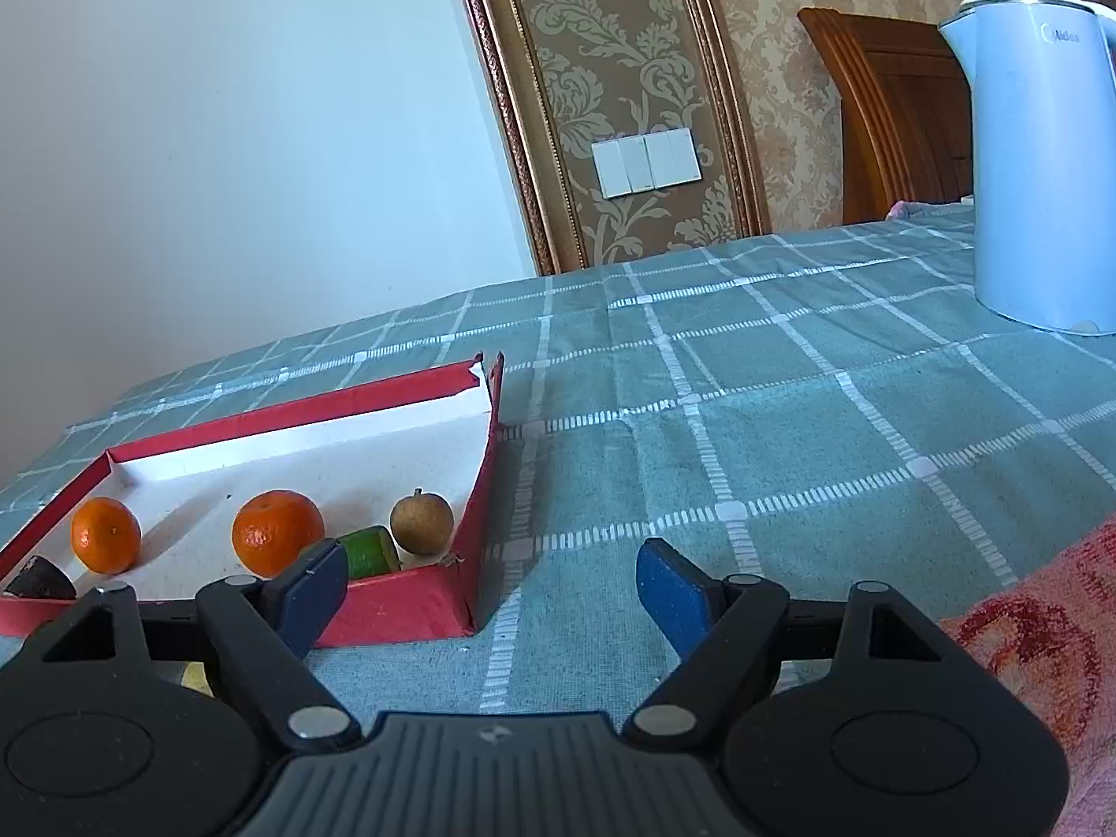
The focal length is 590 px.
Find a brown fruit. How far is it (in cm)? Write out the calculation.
Location: (422, 521)
Edges: (411, 553), (431, 494)
Apparent span = √((431 - 411)² + (553 - 494)²) = 62 px
True span ≈ 2.6 cm
Distance from the camera = focal length · true span / apparent span = 590 · 2.6 / 62 = 24.7 cm
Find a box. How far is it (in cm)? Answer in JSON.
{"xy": [356, 449], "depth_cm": 35.6}
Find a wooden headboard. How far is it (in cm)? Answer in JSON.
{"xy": [899, 79], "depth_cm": 79.7}
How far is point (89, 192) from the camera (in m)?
0.799
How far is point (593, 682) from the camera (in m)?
0.163
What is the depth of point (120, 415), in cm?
63.2
